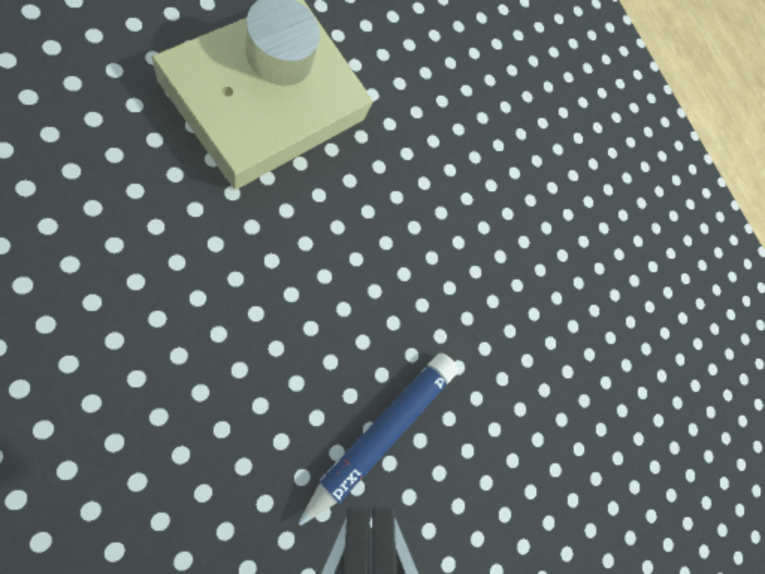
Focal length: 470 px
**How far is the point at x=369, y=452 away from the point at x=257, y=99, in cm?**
16.0

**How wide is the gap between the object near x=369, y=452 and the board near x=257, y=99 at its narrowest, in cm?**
11.6

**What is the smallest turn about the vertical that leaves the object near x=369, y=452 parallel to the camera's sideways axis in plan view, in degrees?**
44

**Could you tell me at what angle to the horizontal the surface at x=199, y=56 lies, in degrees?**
0

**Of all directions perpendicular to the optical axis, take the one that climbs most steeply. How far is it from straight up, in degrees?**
70

